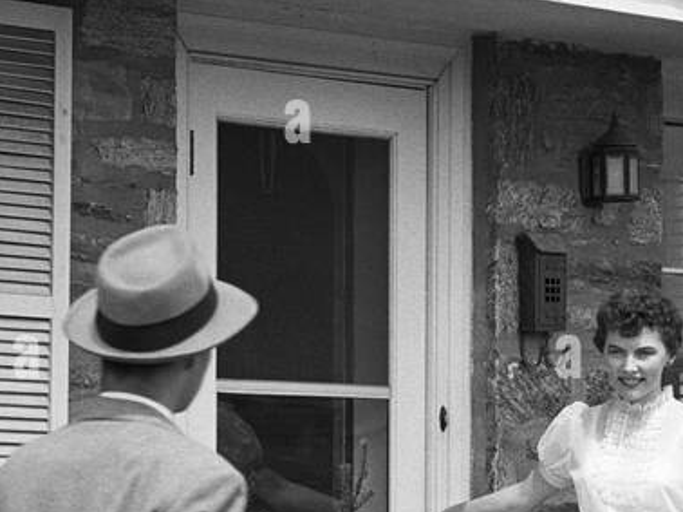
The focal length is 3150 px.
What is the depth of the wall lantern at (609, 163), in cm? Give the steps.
Edge pixels: (615, 116), (615, 207)
Real size ~ 28.5 cm
Size in the image = 207 - 116 = 91 px
Depth = focal length * real size / size in the image = 3150 * 28.5 / 91 = 986.5 cm
